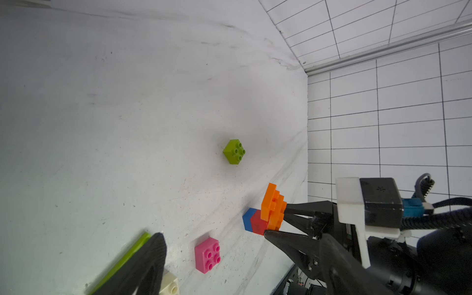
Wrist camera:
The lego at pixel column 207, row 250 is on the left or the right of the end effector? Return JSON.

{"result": "left"}

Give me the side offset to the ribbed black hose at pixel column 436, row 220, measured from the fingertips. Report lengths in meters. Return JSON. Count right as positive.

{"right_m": 0.153}

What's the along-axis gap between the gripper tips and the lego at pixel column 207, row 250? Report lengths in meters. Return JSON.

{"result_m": 0.090}

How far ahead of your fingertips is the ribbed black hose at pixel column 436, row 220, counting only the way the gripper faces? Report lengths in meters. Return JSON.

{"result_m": 0.030}

